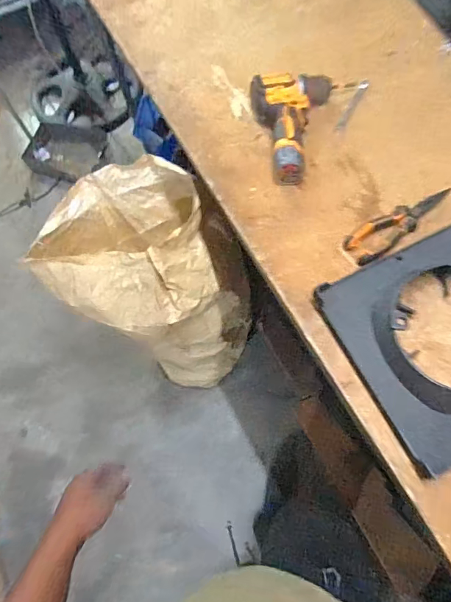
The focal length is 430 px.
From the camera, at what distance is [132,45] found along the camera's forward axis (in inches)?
35.38

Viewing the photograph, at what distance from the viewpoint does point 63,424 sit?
1.410 m

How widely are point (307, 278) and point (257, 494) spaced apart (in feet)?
2.909

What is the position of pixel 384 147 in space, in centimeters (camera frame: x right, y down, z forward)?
(28.5, -26.5, 75.7)

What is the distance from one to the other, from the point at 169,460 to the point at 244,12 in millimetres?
1204

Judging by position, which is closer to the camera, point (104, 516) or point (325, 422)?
point (104, 516)

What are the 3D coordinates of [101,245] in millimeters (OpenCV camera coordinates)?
(-274, -119, 1016)

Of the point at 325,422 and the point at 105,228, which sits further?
the point at 325,422

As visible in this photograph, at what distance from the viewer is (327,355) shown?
605mm

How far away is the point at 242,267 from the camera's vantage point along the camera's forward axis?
1.032 meters

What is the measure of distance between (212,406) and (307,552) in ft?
1.729

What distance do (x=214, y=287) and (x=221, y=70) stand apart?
0.422 m

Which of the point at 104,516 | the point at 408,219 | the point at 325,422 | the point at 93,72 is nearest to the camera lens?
the point at 104,516

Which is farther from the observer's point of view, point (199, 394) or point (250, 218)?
point (199, 394)

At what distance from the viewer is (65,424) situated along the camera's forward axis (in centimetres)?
141.0

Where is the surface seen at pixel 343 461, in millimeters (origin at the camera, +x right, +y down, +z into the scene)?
(313, 423, 1057)

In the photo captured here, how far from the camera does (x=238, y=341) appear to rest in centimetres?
123.8

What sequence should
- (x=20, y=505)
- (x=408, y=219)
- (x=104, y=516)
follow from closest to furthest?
(x=104, y=516), (x=408, y=219), (x=20, y=505)

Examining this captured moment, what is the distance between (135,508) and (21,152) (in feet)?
4.774

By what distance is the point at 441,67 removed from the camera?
0.801 m

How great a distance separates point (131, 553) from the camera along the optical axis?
1.220 metres

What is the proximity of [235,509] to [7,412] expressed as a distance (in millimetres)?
820

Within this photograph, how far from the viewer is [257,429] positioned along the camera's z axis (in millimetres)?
1339
